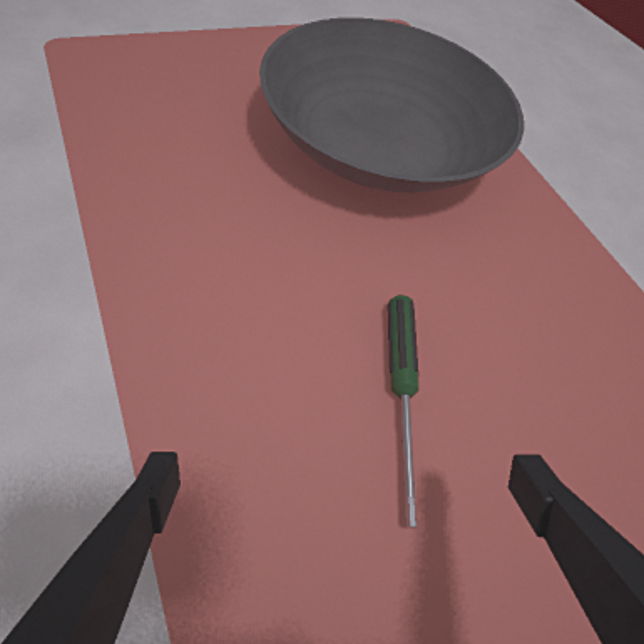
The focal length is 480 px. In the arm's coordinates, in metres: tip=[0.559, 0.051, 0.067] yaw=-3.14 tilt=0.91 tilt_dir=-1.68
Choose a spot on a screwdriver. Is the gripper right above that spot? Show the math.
Screwdriver: at (403, 383)
Where the gripper would land if it went straight down: (318, 503)
Gap right in the image ≈ 0.034 m
Gap up in the image ≈ 0.046 m
Image right, in the arm's axes = (cos(yaw), sin(yaw)) = (cos(-3.14), sin(-3.14)) = (-1.000, -0.002)
Image up, in the arm's axes = (-sin(yaw), cos(yaw)) = (0.002, -1.000)
Move = gap right · image right + gap up · image up = 0.034 · (-1.000, -0.002) + 0.046 · (0.002, -1.000) = (-0.034, -0.046) m
Target = tip + move = (0.559, 0.051) + (-0.034, -0.046) = (0.525, 0.005) m
Distance to move = √((-0.034)² + (-0.046)²) = 0.057 m
Lined up (within 0.02 m)? 0.057 ≥ 0.02, so no
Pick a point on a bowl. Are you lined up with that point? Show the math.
Bowl: at (390, 104)
Where the gripper would land if it went straight down: (318, 503)
Gap right in the image ≈ 0.048 m
Gap up in the image ≈ 0.248 m
Image right, in the arm's axes = (cos(yaw), sin(yaw)) = (cos(-3.14), sin(-3.14)) = (-1.000, -0.002)
Image up, in the arm's axes = (-sin(yaw), cos(yaw)) = (0.002, -1.000)
Move = gap right · image right + gap up · image up = 0.048 · (-1.000, -0.002) + 0.248 · (0.002, -1.000) = (-0.048, -0.248) m
Target = tip + move = (0.559, 0.051) + (-0.048, -0.248) = (0.511, -0.197) m
Distance to move = √((-0.048)² + (-0.248)²) = 0.253 m
Lined up (within 0.02 m)? 0.253 ≥ 0.02, so no
